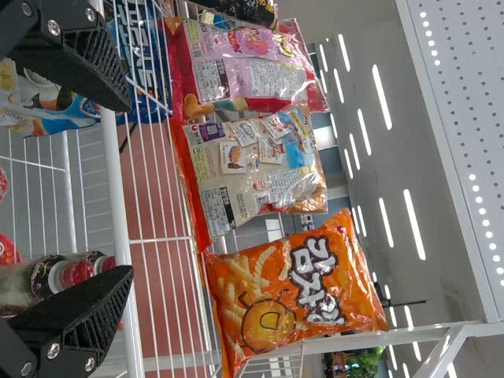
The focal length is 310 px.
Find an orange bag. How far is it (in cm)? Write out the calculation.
Position in the image: (287, 292)
Edges: (217, 316), (368, 268)
Size in pixels = √((368 - 217)² + (316 - 268)²) = 158 px
Actual size ≈ 21.3 cm
Depth = focal length × actual size / size in pixels = 310 × 21.3 / 158 = 41.8 cm
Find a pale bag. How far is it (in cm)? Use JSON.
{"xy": [256, 168], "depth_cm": 38.6}
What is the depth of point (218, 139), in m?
0.38
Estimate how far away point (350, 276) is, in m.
0.41
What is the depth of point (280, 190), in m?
0.40
